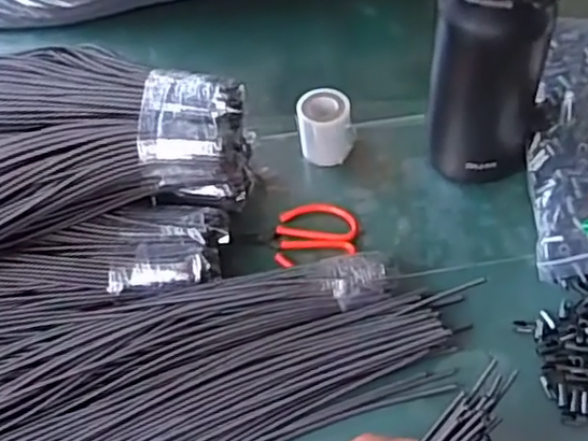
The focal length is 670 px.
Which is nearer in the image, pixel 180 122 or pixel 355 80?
pixel 180 122

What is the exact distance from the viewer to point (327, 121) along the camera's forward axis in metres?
0.625

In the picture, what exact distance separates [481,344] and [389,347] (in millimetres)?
75

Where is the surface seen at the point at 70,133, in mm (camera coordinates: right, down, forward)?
(-165, -61, 533)

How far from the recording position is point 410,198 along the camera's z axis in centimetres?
62.0

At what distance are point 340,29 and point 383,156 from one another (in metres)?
0.190

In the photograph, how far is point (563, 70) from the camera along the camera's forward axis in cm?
62.9

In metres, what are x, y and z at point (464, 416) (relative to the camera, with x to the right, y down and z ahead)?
(0.108, 0.124, 0.398)

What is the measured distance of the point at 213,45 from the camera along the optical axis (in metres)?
0.791

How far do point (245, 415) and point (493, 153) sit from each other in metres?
0.321

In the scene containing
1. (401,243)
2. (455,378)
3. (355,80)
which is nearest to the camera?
(455,378)

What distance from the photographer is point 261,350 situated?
1.641 feet

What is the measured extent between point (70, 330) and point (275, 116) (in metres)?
0.327

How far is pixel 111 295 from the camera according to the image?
1.766ft

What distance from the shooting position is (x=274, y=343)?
503 mm

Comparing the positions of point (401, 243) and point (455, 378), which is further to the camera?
point (401, 243)

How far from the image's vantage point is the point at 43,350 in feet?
1.671

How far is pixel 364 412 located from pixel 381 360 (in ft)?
0.139

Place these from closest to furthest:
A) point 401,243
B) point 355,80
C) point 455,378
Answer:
point 455,378 < point 401,243 < point 355,80

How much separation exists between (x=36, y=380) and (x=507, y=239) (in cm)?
39.9

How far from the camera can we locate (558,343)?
19.68 inches

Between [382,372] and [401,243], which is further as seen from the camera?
[401,243]

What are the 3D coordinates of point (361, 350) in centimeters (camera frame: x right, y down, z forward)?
(5.4, 10.2, 50.7)
